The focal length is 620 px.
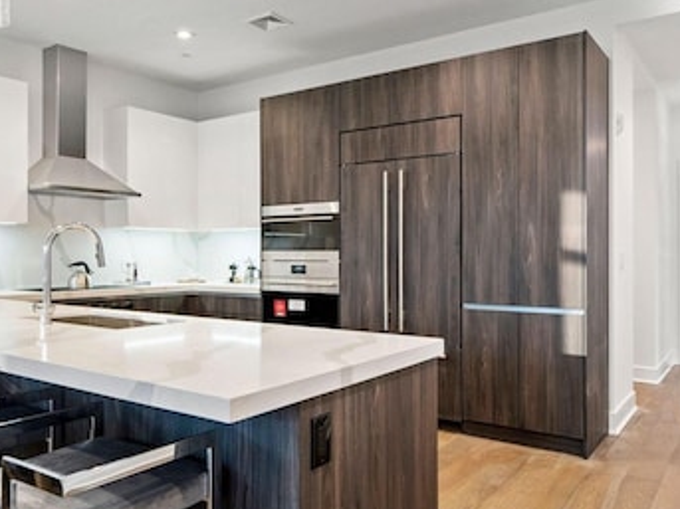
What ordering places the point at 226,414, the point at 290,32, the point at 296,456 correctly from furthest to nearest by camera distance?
1. the point at 290,32
2. the point at 296,456
3. the point at 226,414

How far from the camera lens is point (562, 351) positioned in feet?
12.0

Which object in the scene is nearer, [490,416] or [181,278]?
[490,416]

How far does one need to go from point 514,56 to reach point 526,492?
2.43 m

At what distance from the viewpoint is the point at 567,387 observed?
12.0 ft

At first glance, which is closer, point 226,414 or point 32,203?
point 226,414

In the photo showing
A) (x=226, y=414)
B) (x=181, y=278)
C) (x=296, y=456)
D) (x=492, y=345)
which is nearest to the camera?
(x=226, y=414)

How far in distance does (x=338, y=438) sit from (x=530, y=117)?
277cm

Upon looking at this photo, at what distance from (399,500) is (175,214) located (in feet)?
14.0

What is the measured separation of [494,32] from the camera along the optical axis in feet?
14.7

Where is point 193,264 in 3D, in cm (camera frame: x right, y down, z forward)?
(-148, 9, 614)

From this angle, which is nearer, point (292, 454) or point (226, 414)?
point (226, 414)

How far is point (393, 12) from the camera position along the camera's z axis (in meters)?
4.21

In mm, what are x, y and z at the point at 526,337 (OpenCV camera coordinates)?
(1082, 484, 3768)

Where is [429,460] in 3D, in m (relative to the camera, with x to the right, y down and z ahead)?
(0.27, 0.63, 1.95)

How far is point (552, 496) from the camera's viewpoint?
3.09 meters

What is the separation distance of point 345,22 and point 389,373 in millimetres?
3307

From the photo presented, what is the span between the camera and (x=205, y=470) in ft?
4.90

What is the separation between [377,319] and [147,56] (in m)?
2.91

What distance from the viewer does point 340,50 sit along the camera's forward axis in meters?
5.03

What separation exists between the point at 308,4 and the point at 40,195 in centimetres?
251

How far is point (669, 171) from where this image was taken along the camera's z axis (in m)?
6.66

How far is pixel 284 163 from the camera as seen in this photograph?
474 centimetres
